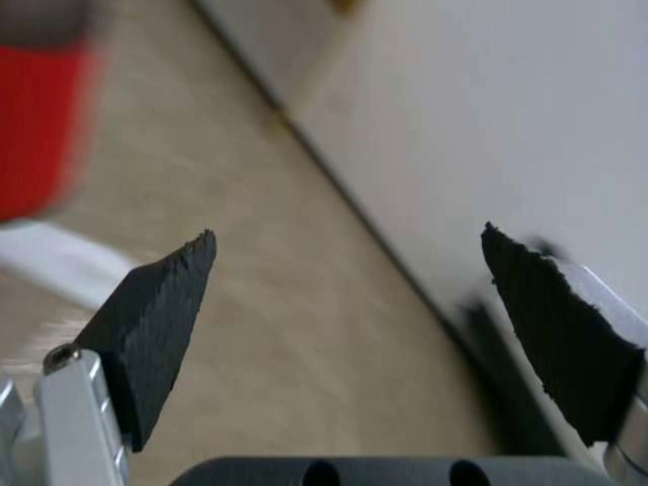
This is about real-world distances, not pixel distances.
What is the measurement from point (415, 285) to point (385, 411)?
1.33 meters

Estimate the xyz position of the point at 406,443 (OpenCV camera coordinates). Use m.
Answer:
(0.279, 0.508, 1.111)

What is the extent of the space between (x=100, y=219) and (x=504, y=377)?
6.721ft

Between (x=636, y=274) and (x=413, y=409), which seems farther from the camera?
(x=636, y=274)

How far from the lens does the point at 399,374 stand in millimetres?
1362

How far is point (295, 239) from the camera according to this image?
50.68 inches

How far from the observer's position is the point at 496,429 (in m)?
1.98

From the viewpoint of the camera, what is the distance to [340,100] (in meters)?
2.05

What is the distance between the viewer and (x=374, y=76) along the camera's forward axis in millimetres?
1995

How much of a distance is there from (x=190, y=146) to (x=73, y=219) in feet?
1.65

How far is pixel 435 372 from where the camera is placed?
1703mm

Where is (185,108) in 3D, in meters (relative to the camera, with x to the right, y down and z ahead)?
(-0.498, -0.365, 1.179)

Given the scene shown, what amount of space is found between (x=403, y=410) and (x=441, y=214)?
1.27 meters

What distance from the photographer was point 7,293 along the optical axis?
1.531 feet

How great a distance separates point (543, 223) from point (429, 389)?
1.34 metres

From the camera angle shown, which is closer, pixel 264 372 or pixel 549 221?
pixel 264 372

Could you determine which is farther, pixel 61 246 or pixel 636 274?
pixel 636 274

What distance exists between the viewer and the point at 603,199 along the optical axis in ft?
6.94

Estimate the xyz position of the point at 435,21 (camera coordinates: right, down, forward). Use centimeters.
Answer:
(63.6, -95.4, 187.2)

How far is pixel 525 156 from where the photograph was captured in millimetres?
2083

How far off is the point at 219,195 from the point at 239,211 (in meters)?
0.08

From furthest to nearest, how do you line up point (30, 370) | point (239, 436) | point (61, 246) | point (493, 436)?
point (493, 436) → point (239, 436) → point (61, 246) → point (30, 370)

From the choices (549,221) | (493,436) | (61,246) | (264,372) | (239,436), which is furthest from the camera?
(549,221)
